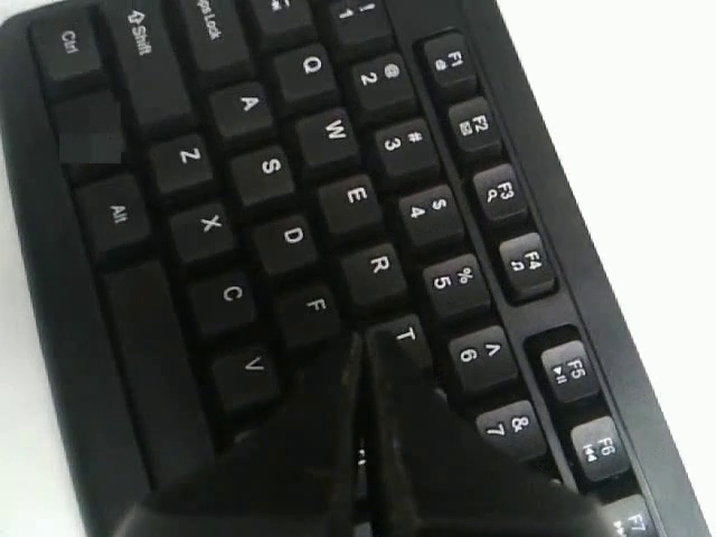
Query: closer one? pixel (593, 62) / pixel (354, 398)
Result: Pixel (354, 398).
Query: From the camera's point of view, which is nearer: pixel (648, 292) or pixel (131, 467)?
Result: Pixel (131, 467).
Query: Work out how far pixel (603, 46) is from the camera's viewpoint.
Result: 17.1 cm.
